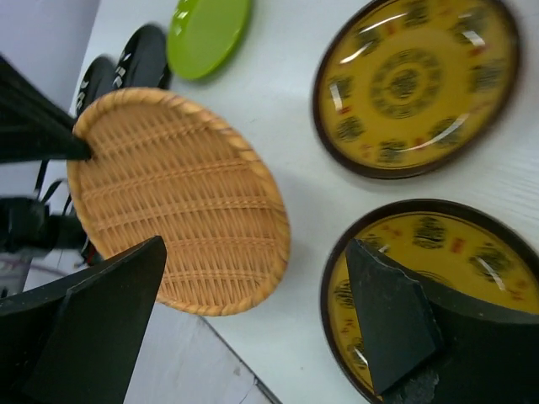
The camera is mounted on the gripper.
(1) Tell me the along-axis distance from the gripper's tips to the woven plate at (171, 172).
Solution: The woven plate at (171, 172) is 7.8 centimetres ahead.
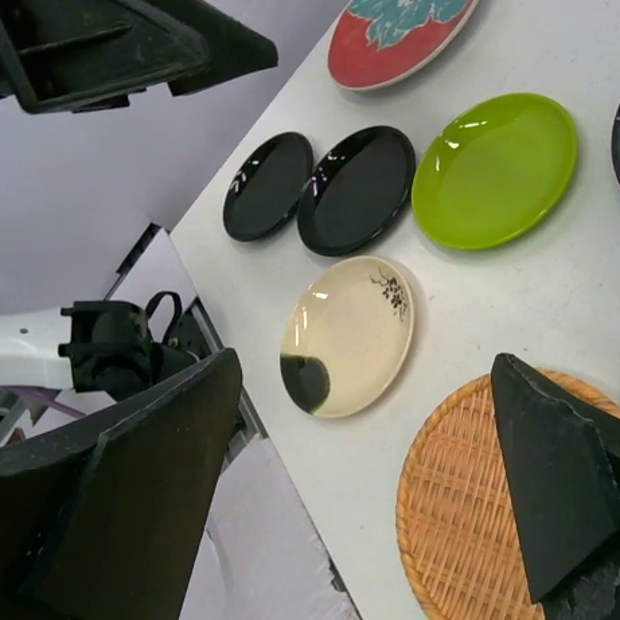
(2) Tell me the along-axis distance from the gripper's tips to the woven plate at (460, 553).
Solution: The woven plate at (460, 553) is 0.9 centimetres ahead.
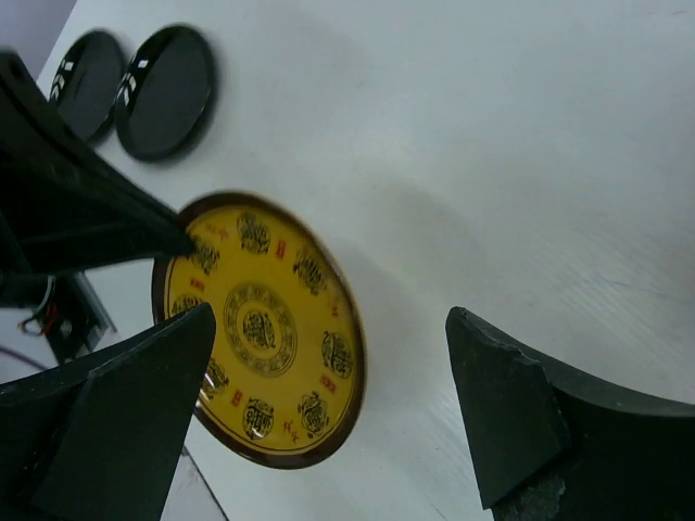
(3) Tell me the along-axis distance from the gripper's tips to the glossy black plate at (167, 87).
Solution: The glossy black plate at (167, 87) is 35.7 centimetres ahead.
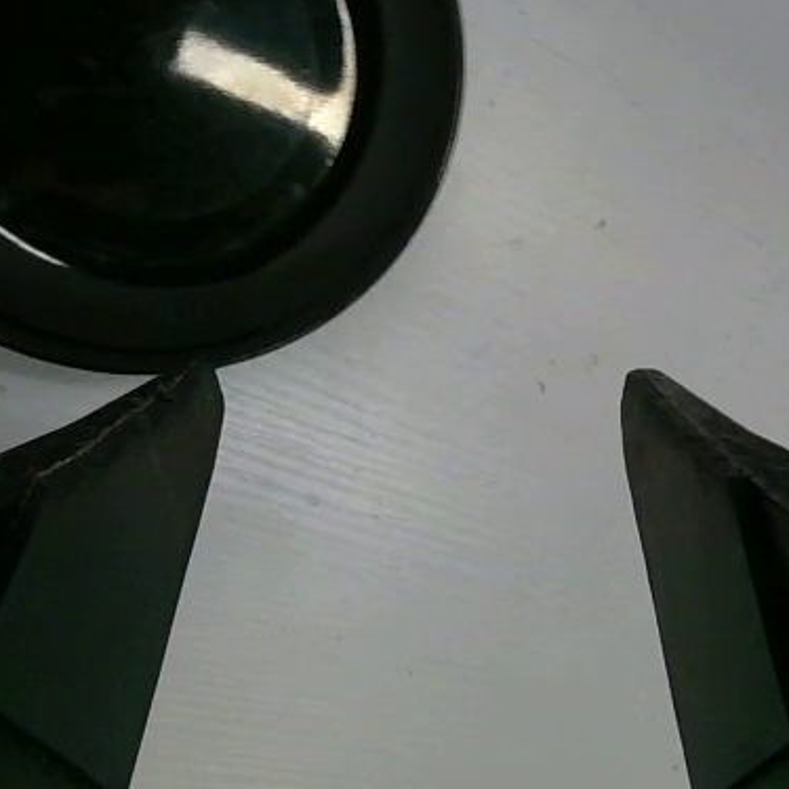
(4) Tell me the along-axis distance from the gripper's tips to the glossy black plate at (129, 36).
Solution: The glossy black plate at (129, 36) is 8.9 centimetres ahead.
